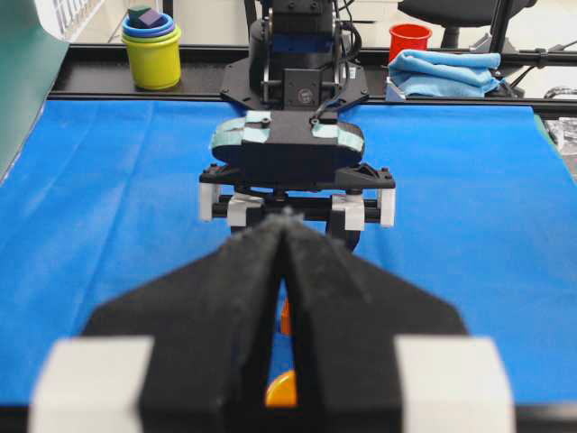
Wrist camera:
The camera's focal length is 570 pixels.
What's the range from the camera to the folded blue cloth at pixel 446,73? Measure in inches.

35.1 in

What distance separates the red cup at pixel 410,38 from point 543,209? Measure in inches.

16.7 in

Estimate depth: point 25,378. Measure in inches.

18.8 in

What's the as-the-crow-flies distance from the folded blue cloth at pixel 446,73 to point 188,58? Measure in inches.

17.1 in

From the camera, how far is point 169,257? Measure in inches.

23.3 in

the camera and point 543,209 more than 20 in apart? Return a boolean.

true

